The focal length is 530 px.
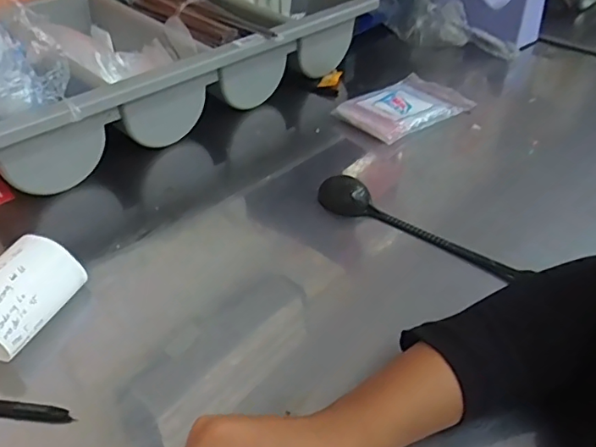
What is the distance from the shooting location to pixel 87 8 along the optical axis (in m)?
0.669

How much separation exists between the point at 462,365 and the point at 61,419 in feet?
0.802

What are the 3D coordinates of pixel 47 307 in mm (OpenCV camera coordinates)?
(-175, 59, 368)

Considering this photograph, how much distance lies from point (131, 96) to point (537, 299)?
14.91 inches

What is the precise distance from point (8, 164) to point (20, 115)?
0.046 m

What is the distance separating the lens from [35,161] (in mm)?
464

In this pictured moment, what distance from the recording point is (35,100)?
16.20 inches

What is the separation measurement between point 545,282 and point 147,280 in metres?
0.287

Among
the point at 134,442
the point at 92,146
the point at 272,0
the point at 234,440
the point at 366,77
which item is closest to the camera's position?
the point at 234,440

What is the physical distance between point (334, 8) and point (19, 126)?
43.5 centimetres

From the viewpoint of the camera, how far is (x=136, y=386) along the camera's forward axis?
35.3cm

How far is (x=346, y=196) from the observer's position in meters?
0.479

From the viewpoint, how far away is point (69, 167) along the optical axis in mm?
489

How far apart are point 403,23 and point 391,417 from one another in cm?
64.9

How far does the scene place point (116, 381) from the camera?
0.354 metres

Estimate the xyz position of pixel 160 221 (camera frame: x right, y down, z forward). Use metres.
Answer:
(-0.122, -0.002, 0.468)

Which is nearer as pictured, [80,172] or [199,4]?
[80,172]

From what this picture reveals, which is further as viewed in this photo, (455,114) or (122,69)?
(455,114)

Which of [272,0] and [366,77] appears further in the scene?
[366,77]

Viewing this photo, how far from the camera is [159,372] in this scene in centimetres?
36.1

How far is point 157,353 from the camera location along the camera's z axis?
14.54 inches

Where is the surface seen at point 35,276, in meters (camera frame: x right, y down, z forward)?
(-0.182, 0.037, 0.365)

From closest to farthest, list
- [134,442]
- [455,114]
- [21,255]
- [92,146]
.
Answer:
[134,442]
[21,255]
[92,146]
[455,114]
